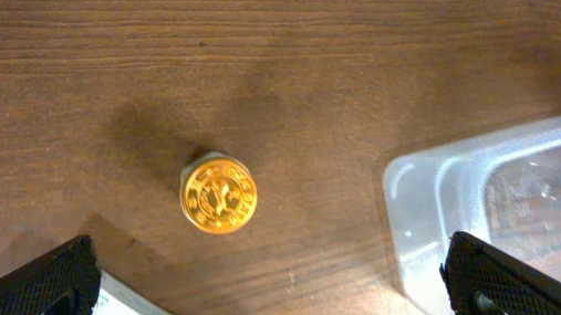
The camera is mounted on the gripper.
Q: If we cropped this photo down to only its right half, would the part of the container at pixel <440, 187> still be in it?
A: Yes.
Q: Scanning sideways across the image, starting from which edge, left or right, would the container at pixel <440, 187> turn up sooner?
A: Right.
